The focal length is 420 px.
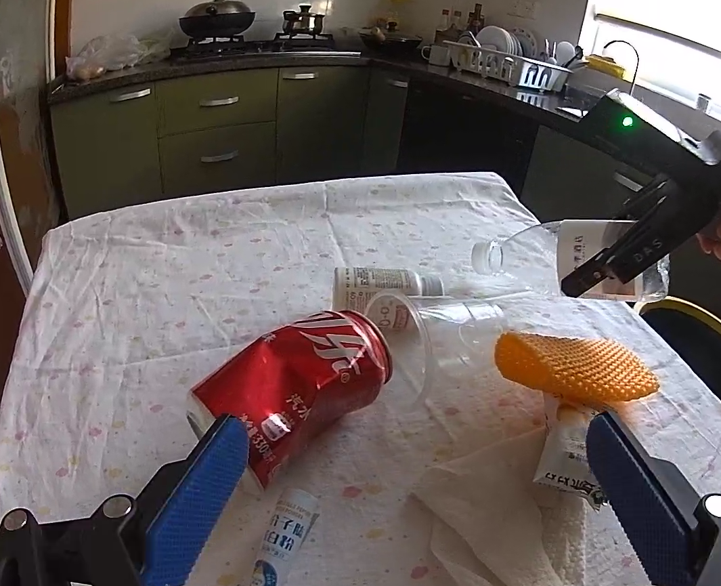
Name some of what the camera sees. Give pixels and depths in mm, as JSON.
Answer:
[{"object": "dented red soda can", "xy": [292, 390], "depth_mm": 197}, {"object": "black bin", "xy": [711, 356], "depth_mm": 452}, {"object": "orange bumpy sponge", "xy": [576, 370], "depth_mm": 230}, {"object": "small white pill bottle", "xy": [383, 285], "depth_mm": 302}, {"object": "crumpled paper towel", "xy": [512, 563], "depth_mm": 173}, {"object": "small packet", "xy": [562, 454], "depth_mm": 200}]

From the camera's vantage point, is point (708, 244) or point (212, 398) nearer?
point (212, 398)

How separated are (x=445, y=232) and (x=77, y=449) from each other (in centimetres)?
41.9

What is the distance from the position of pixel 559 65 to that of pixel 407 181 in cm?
121.2

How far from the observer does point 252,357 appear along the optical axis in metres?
0.20

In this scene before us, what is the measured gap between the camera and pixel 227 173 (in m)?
1.50

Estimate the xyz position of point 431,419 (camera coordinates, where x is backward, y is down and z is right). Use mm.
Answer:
(-262, 83, 46)

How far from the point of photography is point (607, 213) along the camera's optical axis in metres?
0.85

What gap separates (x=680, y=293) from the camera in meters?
0.72

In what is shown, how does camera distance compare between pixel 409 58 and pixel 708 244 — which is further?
pixel 409 58

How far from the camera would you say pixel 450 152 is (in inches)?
50.33

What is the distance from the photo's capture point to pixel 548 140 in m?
0.94

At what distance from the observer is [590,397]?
0.763 ft

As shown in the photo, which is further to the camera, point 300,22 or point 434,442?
point 300,22

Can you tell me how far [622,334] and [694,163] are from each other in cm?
21.2

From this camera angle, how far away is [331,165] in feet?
5.58

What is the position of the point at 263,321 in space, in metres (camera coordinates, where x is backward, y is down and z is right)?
(-0.327, 0.022, -0.078)

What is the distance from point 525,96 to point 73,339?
122.7cm
